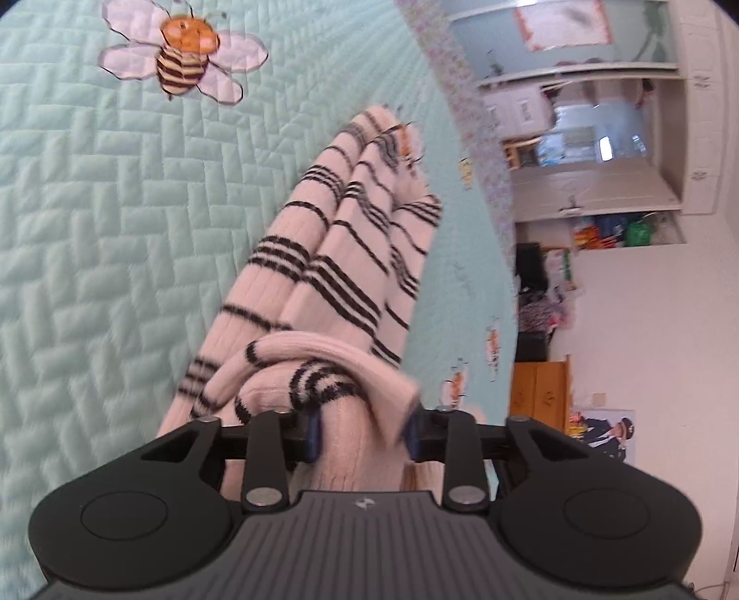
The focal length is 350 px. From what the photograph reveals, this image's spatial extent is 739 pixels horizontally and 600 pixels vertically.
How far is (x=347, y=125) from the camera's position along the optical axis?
335 mm

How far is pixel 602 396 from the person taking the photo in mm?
1683

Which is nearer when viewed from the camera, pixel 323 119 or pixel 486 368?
pixel 323 119

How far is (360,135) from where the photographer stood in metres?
0.308

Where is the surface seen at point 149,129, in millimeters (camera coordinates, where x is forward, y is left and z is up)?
(155, 129, 111)

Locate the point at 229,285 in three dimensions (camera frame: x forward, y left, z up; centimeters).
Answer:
(20.8, 8.6, 1.8)

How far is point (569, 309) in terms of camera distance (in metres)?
2.048

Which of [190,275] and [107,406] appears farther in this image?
[190,275]

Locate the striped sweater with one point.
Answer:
(333, 259)

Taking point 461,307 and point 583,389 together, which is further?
point 583,389

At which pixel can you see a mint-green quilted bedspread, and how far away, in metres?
(93,240), 0.132 metres

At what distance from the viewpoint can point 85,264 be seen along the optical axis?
12.8cm

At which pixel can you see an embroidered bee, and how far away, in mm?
(185, 60), 169 mm

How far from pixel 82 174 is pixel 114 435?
0.449 ft

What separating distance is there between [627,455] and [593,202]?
193.4 centimetres

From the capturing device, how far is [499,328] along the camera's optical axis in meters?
0.904

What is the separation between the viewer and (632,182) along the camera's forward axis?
213.8 centimetres

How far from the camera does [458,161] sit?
71.9 centimetres

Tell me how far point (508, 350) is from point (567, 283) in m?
1.494

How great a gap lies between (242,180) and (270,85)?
104mm
